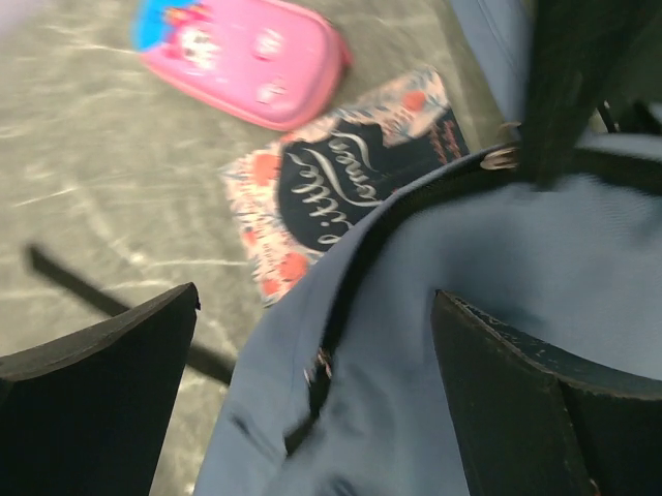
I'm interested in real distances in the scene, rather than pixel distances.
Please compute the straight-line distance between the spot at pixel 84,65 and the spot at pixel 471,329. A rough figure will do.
55 cm

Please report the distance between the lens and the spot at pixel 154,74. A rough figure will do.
Close to 44 cm.

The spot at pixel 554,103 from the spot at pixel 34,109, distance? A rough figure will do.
I get 61 cm.

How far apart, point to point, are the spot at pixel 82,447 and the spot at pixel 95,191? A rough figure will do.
Around 44 cm.

